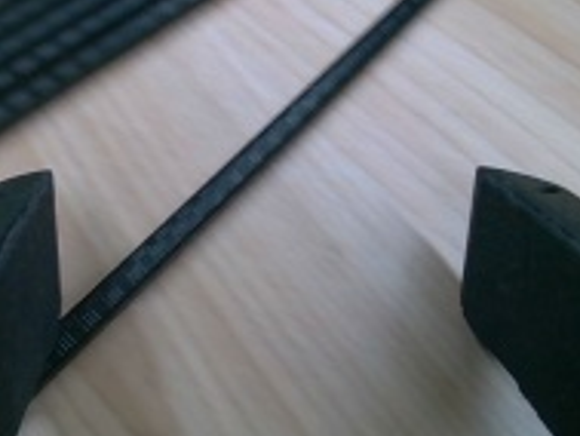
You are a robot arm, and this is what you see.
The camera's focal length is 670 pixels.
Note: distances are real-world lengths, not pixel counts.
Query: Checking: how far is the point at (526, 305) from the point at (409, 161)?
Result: My estimate is 43 mm.
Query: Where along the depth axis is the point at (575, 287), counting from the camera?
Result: Estimated at 74 mm.
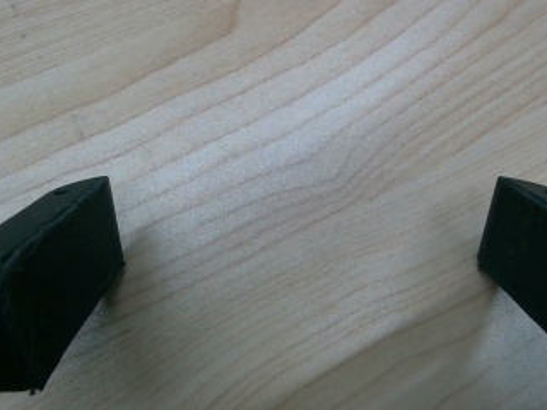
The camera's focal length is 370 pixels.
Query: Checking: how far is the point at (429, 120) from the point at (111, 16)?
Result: My estimate is 111 mm.
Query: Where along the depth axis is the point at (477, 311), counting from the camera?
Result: Estimated at 94 mm.
